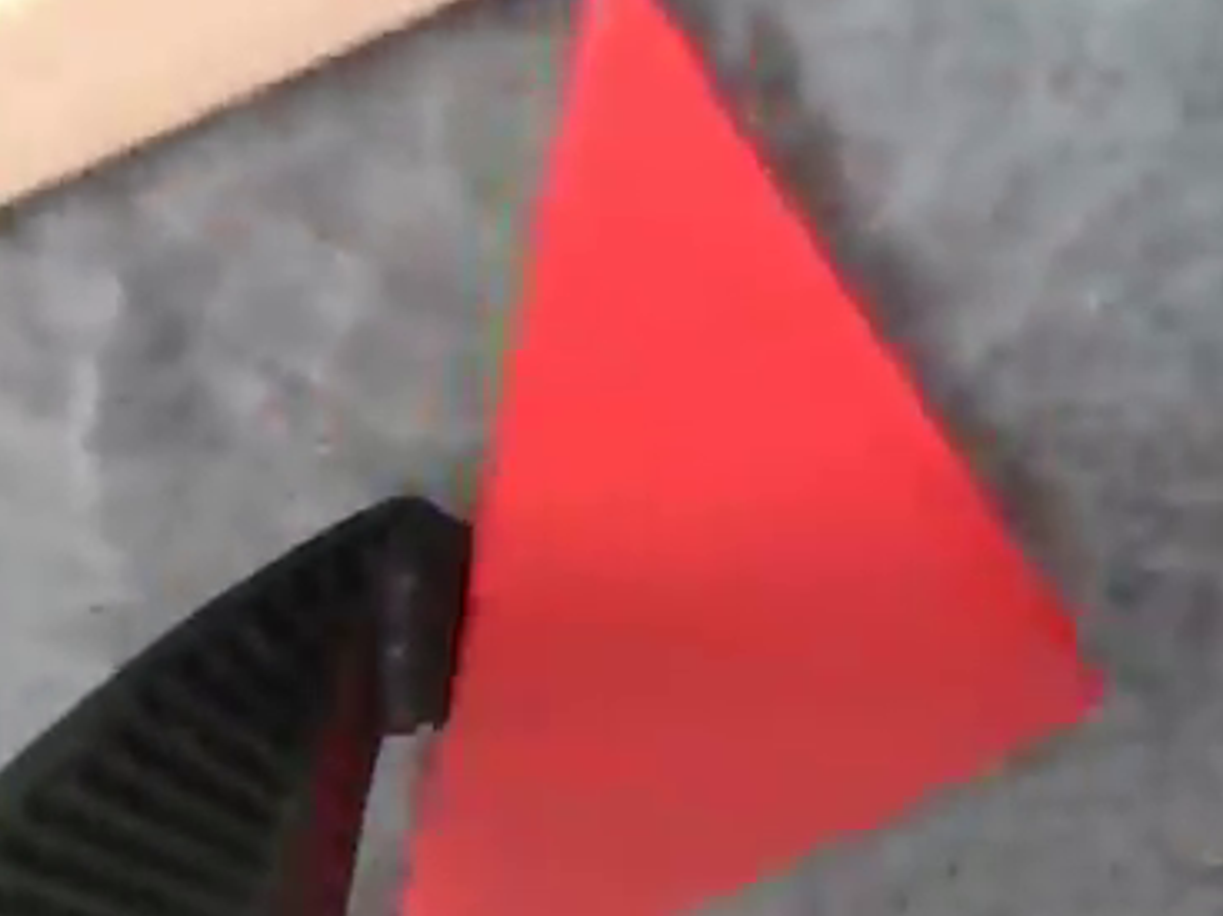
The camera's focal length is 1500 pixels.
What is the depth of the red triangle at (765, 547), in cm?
11.1
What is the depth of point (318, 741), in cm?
9.7
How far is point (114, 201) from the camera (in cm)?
10.1
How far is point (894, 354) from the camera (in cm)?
10.5
